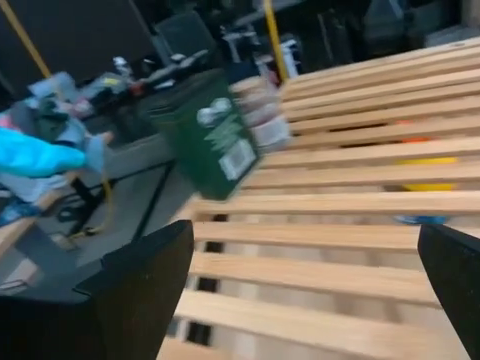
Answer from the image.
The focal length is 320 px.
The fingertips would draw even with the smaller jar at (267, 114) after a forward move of 17 centimeters.
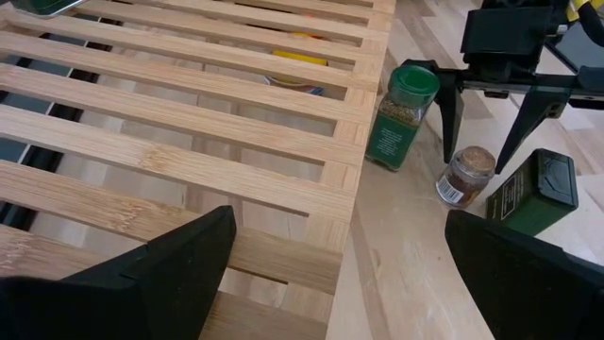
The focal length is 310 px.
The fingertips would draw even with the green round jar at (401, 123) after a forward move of 19 centimeters.
